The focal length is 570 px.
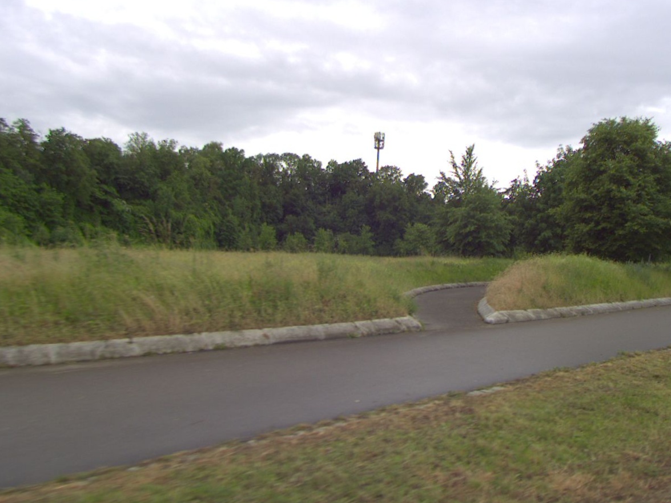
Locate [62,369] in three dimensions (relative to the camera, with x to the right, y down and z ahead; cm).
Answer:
(-315, 132, 666)

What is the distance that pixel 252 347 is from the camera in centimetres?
833

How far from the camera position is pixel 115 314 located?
804 cm

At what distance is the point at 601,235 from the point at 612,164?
3.47 meters

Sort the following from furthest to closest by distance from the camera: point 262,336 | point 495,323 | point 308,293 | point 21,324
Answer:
1. point 495,323
2. point 308,293
3. point 262,336
4. point 21,324

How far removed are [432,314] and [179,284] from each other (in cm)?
731

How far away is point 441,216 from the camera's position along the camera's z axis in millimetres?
47643

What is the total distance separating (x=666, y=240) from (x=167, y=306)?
23402 millimetres

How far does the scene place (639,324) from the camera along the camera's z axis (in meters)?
12.6

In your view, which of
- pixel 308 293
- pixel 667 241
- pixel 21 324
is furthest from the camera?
pixel 667 241

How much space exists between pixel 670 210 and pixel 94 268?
24.1 meters

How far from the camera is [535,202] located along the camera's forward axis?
43.6 metres

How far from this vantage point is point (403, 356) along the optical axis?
7.96 m

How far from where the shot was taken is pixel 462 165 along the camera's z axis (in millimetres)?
49376

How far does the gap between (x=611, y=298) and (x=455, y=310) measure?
5150mm

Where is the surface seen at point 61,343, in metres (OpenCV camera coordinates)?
(-3.48, 1.13, 7.32)

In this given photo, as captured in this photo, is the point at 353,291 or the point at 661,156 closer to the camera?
the point at 353,291

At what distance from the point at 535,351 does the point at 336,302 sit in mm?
3616

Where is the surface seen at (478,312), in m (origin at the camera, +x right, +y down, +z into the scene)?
(3.80, 1.57, 14.92)

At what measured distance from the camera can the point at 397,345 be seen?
8833 millimetres

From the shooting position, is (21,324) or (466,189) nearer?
(21,324)

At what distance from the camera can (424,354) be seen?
8.17 m

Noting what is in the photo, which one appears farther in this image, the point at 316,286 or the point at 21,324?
the point at 316,286
